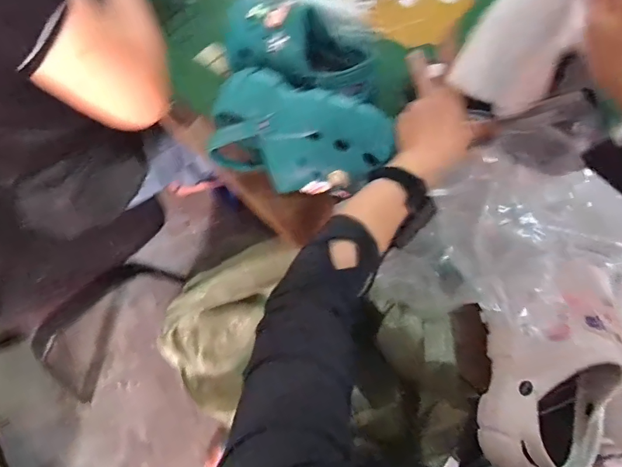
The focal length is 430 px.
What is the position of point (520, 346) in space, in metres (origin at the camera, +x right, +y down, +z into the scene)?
(0.232, 0.126, 0.476)

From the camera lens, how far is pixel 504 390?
477mm

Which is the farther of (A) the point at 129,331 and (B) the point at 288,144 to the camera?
(A) the point at 129,331

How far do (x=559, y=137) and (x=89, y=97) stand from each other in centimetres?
54.7

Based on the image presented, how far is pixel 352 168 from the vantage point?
0.523m

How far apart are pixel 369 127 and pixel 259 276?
24.9cm

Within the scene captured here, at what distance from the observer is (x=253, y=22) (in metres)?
0.618

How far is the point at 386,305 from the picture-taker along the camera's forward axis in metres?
0.564

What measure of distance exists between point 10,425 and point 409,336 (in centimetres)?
98.8

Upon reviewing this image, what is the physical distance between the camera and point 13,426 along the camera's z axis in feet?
3.211

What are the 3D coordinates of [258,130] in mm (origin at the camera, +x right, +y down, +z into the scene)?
(-66, -130, 538)

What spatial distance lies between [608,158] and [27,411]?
1.236m

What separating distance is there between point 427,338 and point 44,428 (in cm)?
96.8

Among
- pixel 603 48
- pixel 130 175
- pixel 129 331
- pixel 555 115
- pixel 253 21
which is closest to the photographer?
pixel 603 48

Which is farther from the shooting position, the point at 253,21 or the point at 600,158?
the point at 253,21

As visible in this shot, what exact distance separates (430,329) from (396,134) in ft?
0.833

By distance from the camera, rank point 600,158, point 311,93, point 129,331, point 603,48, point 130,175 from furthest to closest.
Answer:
point 129,331 > point 130,175 > point 311,93 > point 600,158 > point 603,48

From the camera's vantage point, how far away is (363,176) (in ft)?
1.713

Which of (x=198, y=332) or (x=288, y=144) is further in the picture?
(x=198, y=332)

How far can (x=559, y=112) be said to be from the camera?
46.4 centimetres

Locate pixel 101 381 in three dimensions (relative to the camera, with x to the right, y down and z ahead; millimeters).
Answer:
(-536, 379, 1067)

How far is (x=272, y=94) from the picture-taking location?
0.550 meters

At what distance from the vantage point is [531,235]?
0.463 metres
